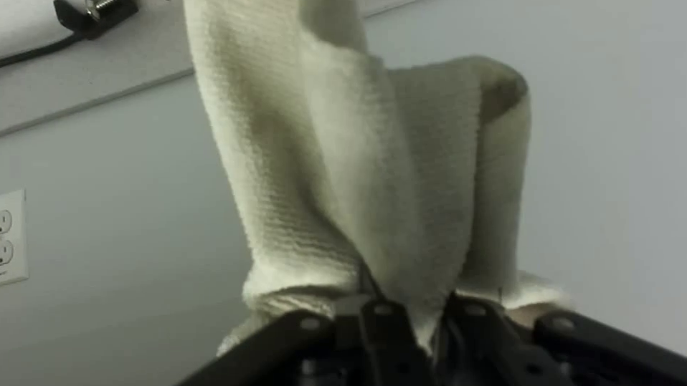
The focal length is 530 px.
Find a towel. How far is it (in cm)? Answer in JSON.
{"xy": [373, 152], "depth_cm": 13.8}
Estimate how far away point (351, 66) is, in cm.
13.5
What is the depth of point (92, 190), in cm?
60.3
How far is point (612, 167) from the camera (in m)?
0.445
